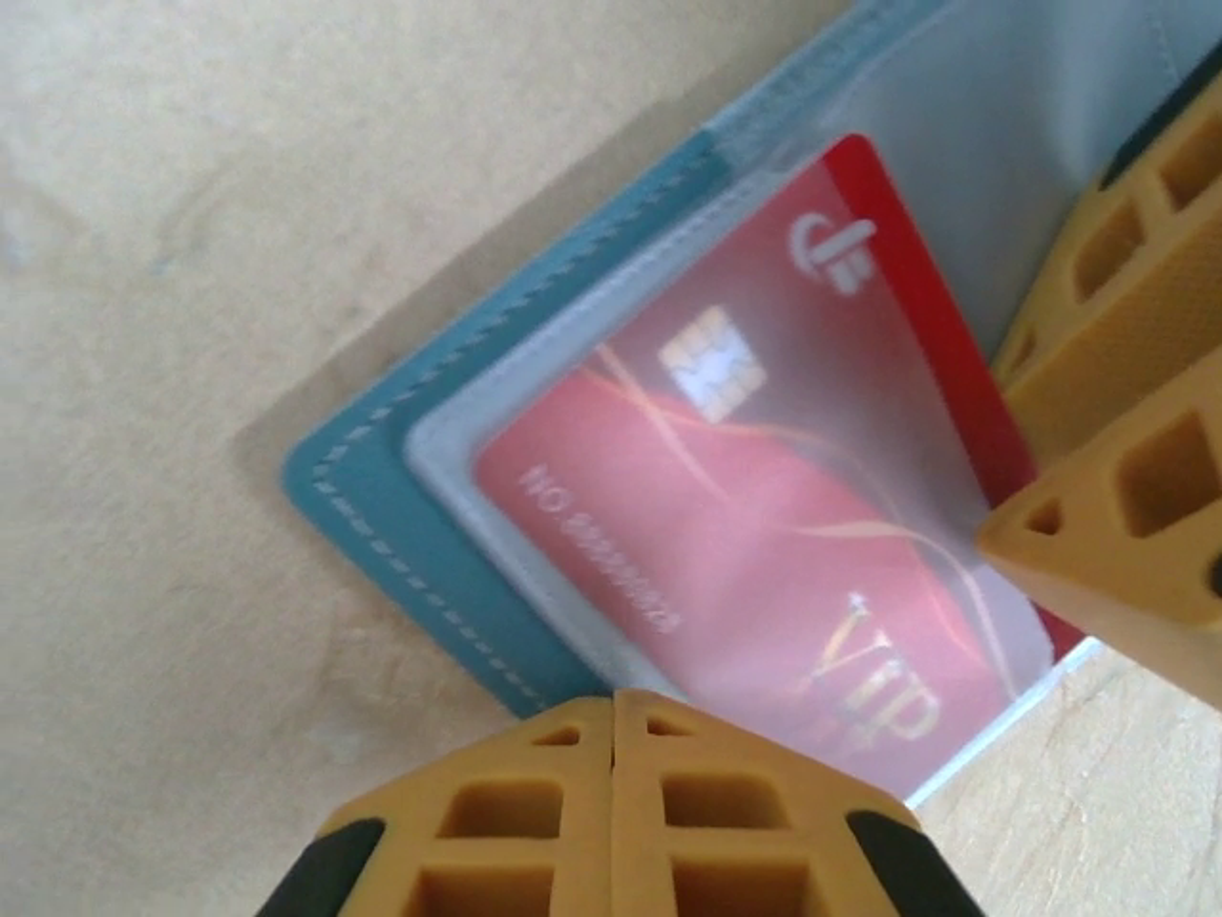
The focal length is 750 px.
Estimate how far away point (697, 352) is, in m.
0.081
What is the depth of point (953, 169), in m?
0.091
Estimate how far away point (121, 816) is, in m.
0.084
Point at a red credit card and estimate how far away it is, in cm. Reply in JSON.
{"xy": [749, 478], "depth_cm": 8.7}
